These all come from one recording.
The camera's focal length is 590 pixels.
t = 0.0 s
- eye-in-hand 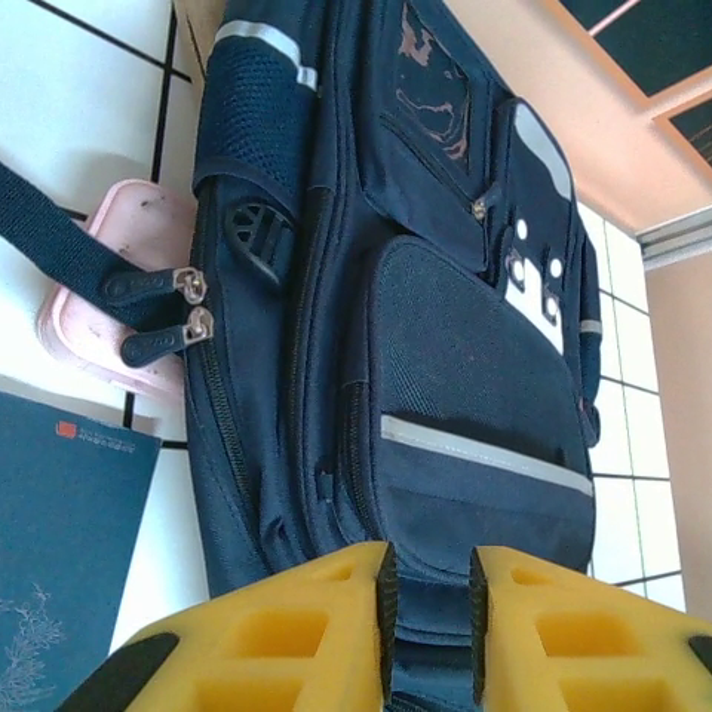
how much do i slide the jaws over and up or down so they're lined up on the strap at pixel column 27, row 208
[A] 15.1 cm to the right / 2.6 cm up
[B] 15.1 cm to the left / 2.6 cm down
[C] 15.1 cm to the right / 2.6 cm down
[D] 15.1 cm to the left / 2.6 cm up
[D] 15.1 cm to the left / 2.6 cm up

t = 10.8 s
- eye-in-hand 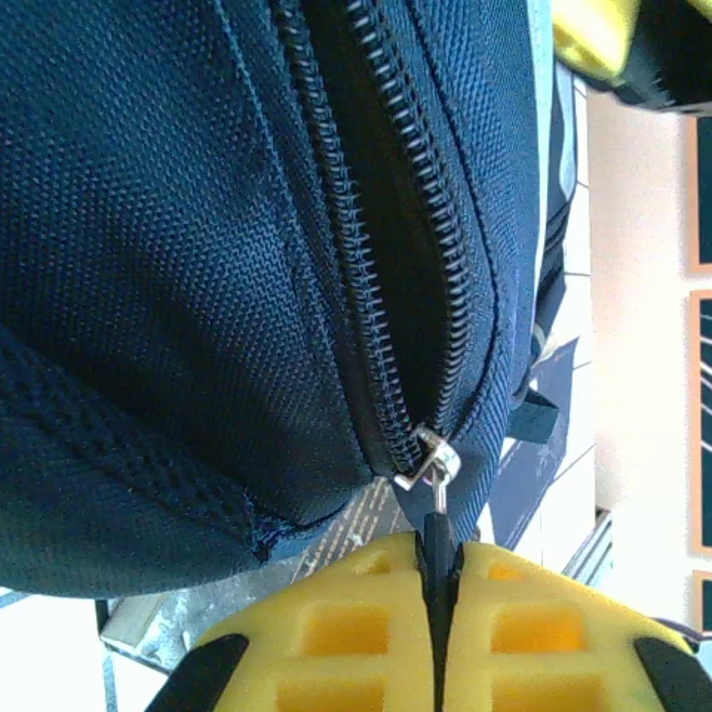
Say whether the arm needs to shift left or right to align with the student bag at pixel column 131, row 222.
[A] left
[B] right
[A] left

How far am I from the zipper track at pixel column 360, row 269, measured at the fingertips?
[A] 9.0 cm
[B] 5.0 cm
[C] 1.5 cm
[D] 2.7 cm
[B] 5.0 cm

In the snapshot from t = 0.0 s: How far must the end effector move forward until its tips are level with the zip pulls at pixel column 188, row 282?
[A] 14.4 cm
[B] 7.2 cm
[A] 14.4 cm

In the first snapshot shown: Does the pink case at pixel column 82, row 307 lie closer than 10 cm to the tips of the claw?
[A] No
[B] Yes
[A] No

